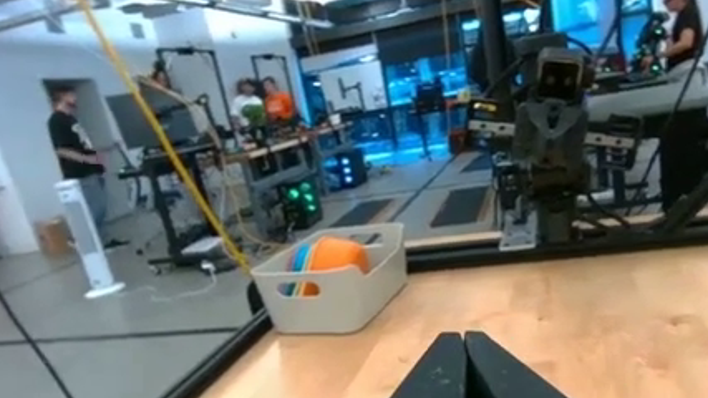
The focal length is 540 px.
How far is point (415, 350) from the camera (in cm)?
55.3
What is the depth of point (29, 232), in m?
5.294
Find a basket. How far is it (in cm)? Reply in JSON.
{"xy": [335, 312], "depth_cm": 62.5}
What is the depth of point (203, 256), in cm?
435.8
